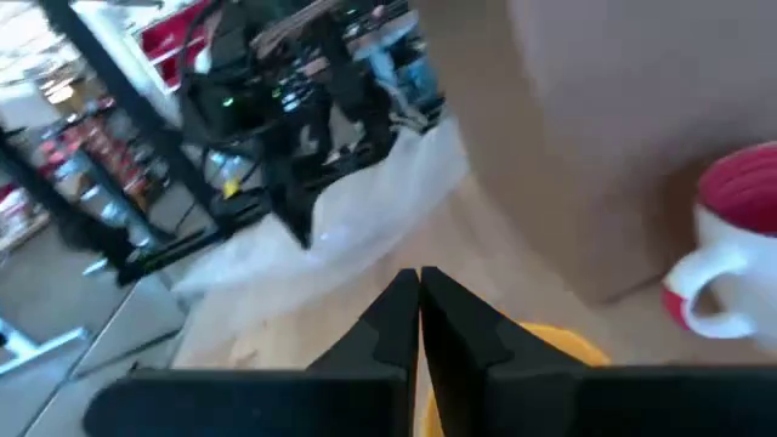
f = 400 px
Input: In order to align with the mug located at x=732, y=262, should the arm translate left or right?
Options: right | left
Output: right
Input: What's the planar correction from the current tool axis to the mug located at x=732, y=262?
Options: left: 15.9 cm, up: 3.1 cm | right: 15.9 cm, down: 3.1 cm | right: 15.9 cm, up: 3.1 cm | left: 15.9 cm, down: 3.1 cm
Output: right: 15.9 cm, down: 3.1 cm
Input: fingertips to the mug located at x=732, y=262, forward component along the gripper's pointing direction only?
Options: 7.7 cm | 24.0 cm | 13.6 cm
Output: 7.7 cm
